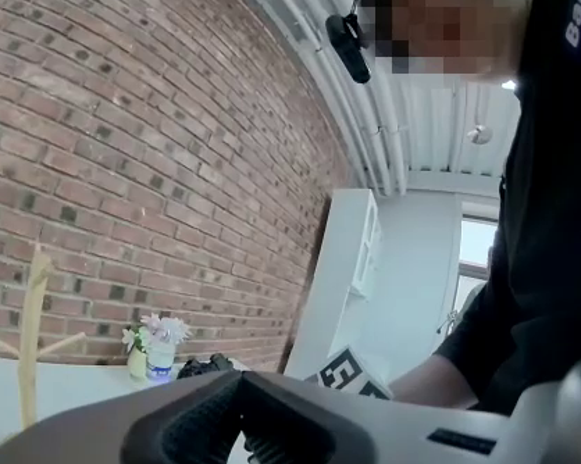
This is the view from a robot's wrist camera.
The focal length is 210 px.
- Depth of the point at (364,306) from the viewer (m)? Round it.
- about 2.10 meters
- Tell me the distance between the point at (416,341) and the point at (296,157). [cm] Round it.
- about 211 centimeters
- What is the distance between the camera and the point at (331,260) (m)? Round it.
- about 1.39 meters
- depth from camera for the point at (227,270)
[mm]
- about 823 millimeters
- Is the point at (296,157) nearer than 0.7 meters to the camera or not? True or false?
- false
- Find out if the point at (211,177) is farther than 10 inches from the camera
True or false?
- true
